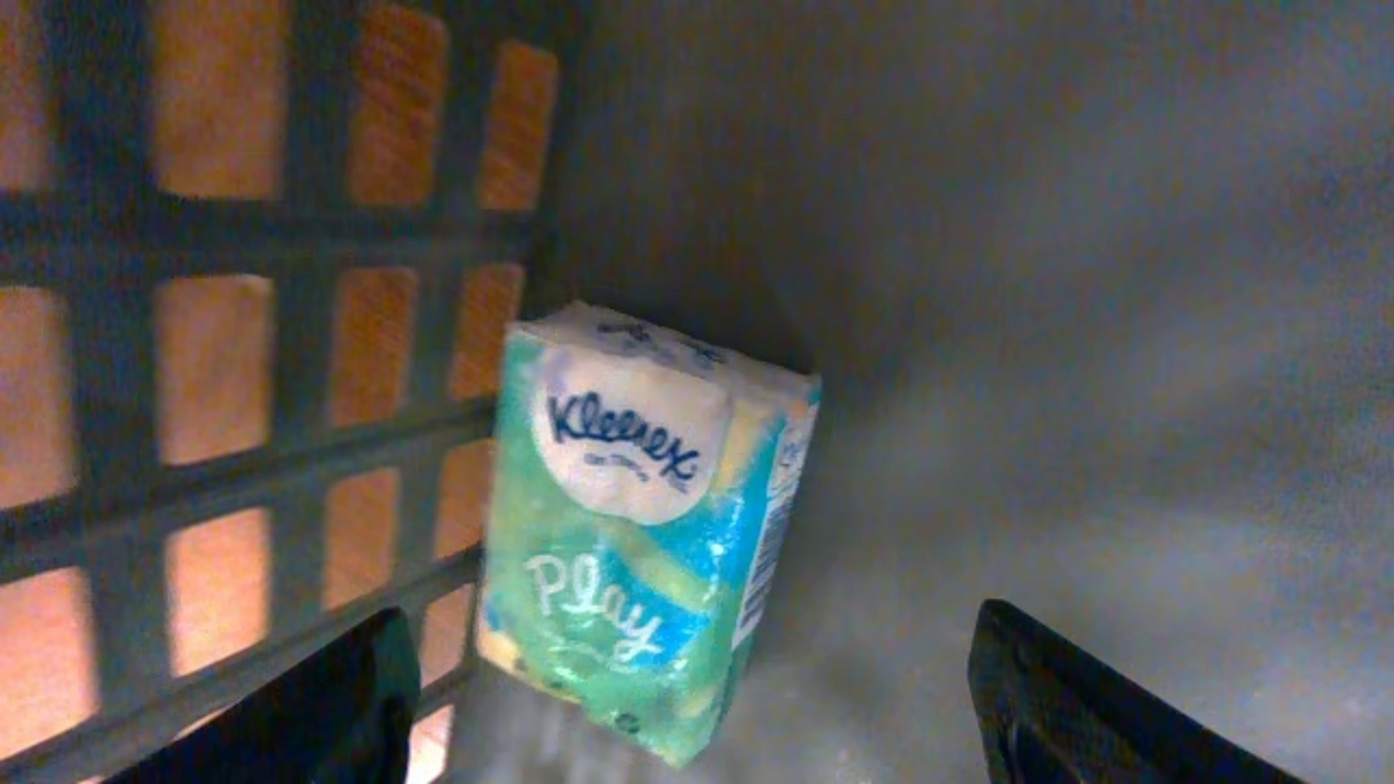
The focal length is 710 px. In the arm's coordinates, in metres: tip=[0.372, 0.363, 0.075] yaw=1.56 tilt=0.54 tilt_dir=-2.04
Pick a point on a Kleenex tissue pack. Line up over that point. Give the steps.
Kleenex tissue pack: at (656, 427)
Going straight down, the gripper lands at: (798, 536)
Gap right in the picture ~ -0.018 m
Gap up in the picture ~ 0.023 m
Picture right, in the arm's axes = (cos(yaw), sin(yaw)) = (cos(1.56), sin(1.56)) = (0.011, 1.000)
Picture up, in the arm's axes = (-sin(yaw), cos(yaw)) = (-1.000, 0.011)
Move = gap right * picture right + gap up * picture up = -0.018 * (0.011, 1.000) + 0.023 * (-1.000, 0.011) = (-0.023, -0.018) m
Target = tip + move = (0.372, 0.363) + (-0.023, -0.018) = (0.349, 0.345) m
Distance to move = sqrt((-0.023)**2 + (-0.018)**2) = 0.029 m
Lined up already (within 0.02 m)? 0.029 >= 0.02, so no
